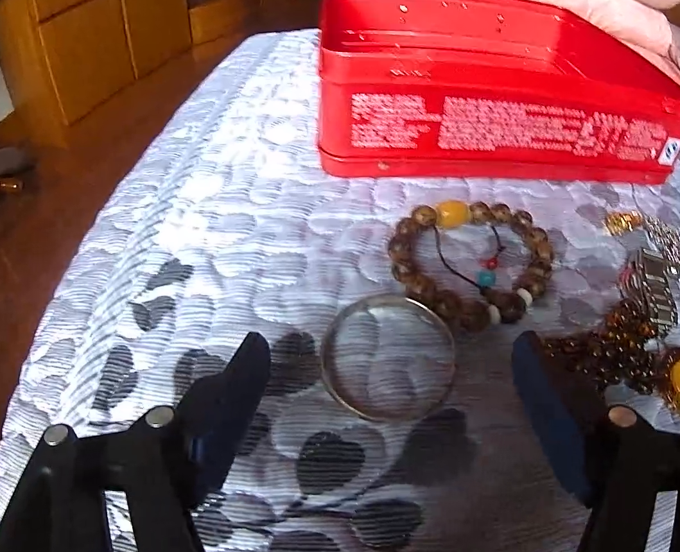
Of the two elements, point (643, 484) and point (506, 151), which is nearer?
point (643, 484)

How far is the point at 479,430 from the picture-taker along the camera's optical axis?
0.393ft

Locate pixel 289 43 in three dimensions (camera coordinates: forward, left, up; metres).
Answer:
(0.341, 0.056, 0.227)

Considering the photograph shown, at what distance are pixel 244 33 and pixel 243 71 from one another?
1845 mm

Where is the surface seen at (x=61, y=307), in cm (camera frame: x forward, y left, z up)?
(15.2, 13.1, -1.8)

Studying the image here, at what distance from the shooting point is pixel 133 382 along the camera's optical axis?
13.0cm

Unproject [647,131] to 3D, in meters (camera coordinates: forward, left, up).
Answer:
(0.171, -0.182, 0.084)

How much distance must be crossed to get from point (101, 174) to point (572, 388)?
1330 mm

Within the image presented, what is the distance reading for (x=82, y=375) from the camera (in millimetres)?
130

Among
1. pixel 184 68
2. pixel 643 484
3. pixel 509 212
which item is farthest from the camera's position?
pixel 184 68

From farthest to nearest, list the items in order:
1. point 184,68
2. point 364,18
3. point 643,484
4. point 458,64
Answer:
1. point 184,68
2. point 364,18
3. point 458,64
4. point 643,484

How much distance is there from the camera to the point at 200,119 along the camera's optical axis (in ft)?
0.816

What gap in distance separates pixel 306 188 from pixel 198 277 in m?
0.074

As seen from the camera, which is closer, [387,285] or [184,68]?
[387,285]

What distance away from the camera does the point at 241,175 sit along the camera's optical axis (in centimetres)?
20.7

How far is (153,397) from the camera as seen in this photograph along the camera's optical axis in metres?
0.128

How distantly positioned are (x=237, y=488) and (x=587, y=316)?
0.497 ft

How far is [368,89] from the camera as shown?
6.42 inches

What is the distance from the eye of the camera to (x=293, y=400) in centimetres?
13.0

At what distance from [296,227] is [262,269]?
2.7 centimetres

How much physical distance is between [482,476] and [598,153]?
0.188 metres

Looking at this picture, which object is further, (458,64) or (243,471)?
(458,64)

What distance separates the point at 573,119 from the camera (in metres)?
0.170
